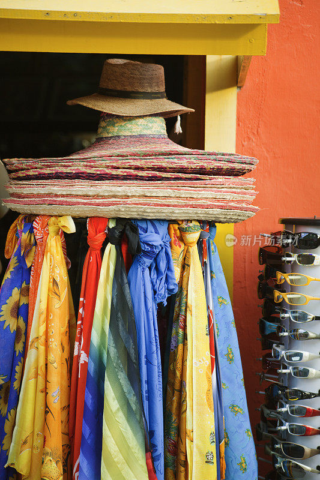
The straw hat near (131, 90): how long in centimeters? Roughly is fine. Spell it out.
Thirty-five centimetres.
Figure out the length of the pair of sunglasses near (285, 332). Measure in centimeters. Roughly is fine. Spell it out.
Seventeen centimetres.
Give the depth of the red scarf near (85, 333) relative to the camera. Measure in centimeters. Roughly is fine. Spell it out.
One hundred sixty centimetres.
